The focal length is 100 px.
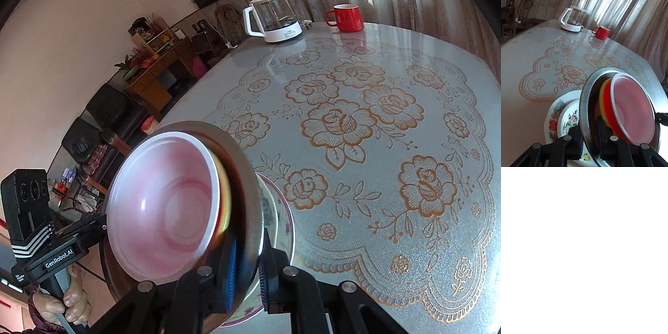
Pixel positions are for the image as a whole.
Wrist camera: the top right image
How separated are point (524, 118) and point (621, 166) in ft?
0.694

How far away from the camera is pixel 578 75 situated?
0.340 m

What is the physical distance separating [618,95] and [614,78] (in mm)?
50

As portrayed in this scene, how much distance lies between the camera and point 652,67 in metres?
1.627

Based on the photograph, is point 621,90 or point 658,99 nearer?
point 621,90

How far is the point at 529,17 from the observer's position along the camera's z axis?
5.210 feet

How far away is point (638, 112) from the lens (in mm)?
169

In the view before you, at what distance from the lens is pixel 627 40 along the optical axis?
5.371 ft

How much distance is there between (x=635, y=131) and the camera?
0.148 m

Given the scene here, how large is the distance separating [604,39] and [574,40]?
27.5 cm

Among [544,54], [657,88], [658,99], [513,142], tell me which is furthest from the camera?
[657,88]

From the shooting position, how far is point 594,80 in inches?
5.26

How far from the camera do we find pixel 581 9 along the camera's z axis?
49.4 centimetres

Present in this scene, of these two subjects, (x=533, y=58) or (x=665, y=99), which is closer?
(x=533, y=58)

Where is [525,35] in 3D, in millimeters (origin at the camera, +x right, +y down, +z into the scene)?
(-293, -241, 404)

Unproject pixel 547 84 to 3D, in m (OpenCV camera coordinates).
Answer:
(-0.102, 0.002, 0.269)

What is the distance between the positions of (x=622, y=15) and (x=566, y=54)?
65.41 inches
